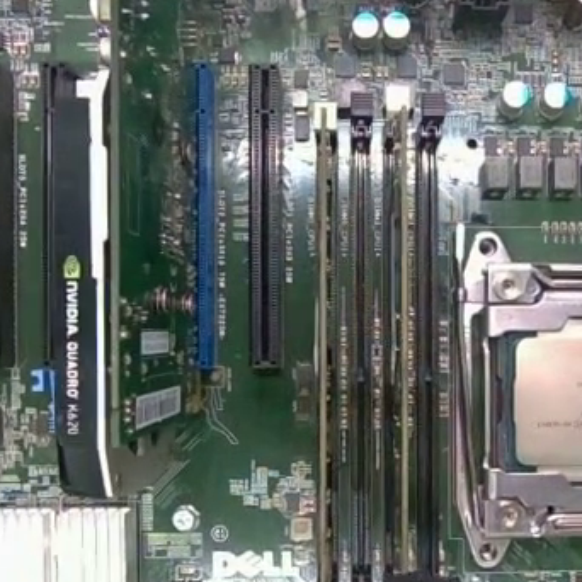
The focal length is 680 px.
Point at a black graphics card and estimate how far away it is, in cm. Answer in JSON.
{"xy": [75, 271], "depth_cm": 13.6}
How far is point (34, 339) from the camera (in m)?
0.204
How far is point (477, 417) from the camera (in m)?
0.206
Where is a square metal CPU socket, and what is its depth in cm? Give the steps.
Position in the image: (576, 399)
Edges: (581, 266), (581, 535)
Apparent span = 535 - 266 = 269 px
Physical span: about 8.2 cm
Depth = focal length * physical span / apparent span = 680 * 8.2 / 269 = 20.7 cm
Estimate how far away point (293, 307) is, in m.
0.207
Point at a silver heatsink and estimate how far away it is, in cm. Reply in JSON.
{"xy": [51, 576], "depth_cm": 19.5}
